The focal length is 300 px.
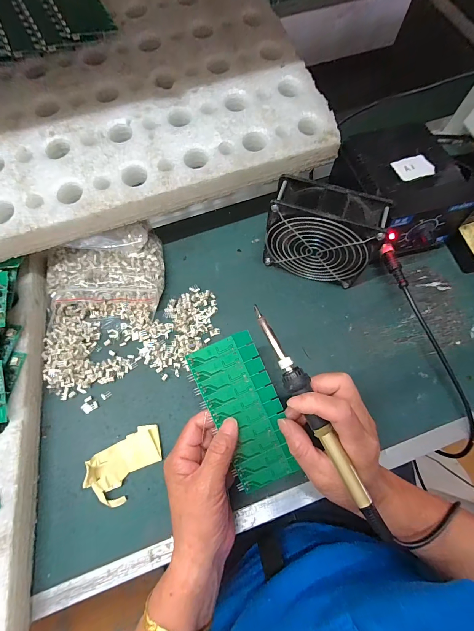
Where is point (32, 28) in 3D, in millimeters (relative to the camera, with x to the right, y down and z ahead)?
(-243, -341, 362)

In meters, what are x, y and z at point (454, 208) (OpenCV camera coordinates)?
(0.239, -0.118, 0.329)

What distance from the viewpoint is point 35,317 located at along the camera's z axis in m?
0.360

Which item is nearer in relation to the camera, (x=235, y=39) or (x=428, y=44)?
(x=235, y=39)

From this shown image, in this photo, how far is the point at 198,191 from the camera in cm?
33.7

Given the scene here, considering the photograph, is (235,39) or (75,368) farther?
(235,39)

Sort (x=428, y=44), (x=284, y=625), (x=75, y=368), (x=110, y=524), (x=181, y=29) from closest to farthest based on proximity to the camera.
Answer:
(x=284, y=625), (x=110, y=524), (x=75, y=368), (x=181, y=29), (x=428, y=44)

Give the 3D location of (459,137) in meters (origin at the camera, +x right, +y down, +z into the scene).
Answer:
(0.335, -0.268, 0.451)

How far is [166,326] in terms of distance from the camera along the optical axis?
1.217 feet

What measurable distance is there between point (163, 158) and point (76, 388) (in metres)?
0.281

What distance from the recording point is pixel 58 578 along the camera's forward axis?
0.946 ft

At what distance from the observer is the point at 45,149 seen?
33.6 centimetres

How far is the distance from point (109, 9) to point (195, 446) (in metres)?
0.534

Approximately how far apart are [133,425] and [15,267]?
23.0cm

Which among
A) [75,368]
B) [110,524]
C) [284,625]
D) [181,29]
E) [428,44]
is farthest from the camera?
[428,44]

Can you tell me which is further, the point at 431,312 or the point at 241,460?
the point at 431,312

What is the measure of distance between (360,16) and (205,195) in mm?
425

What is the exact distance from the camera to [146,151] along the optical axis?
0.336 metres

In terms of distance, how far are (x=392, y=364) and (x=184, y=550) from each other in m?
0.289

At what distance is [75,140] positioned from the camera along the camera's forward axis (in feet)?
1.114

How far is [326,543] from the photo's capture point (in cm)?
35.8

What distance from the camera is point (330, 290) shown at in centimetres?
38.7

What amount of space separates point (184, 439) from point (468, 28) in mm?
836
